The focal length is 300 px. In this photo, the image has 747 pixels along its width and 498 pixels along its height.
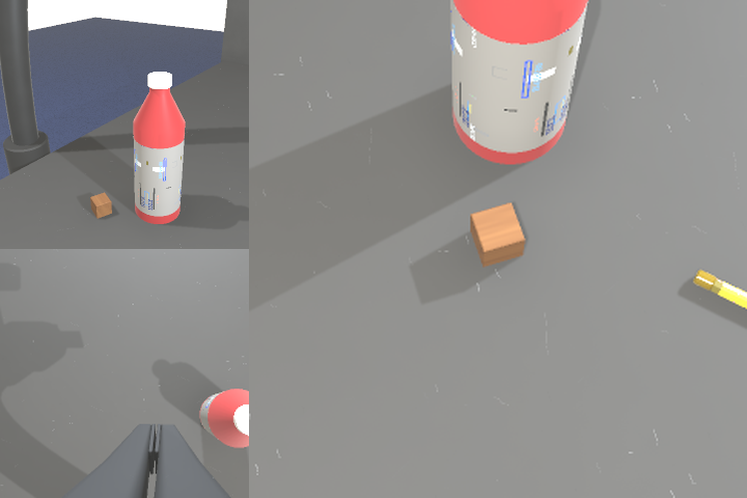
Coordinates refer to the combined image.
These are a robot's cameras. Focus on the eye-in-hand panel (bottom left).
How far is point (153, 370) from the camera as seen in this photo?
519mm

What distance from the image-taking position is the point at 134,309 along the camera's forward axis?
0.537m

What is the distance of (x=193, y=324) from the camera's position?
515 mm

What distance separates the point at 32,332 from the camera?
22.17 inches

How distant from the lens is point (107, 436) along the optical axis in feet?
1.707
